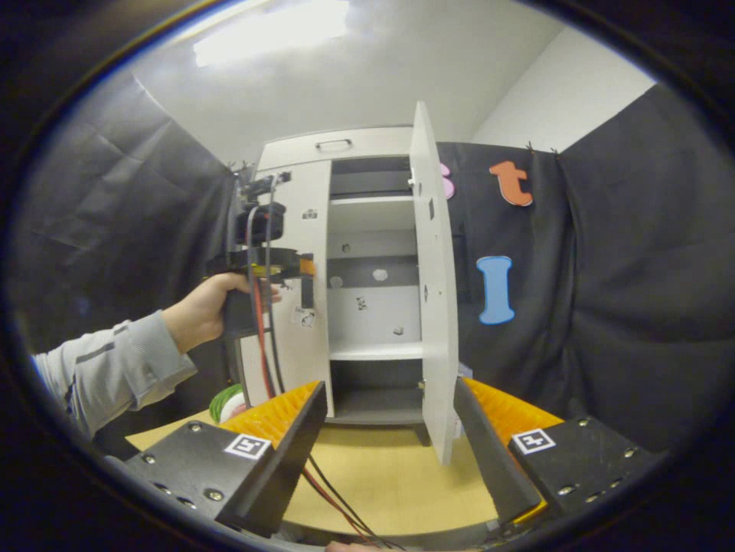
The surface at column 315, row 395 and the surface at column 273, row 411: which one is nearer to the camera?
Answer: surface at column 273, row 411
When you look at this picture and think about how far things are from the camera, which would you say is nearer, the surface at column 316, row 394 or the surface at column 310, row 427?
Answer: surface at column 310, row 427
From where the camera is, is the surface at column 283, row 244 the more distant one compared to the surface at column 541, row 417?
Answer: Yep
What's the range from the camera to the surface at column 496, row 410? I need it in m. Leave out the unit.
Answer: 0.092
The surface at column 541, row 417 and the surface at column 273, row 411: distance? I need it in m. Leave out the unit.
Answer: 0.131
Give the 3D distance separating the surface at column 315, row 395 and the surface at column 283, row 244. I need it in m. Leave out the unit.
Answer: 0.321
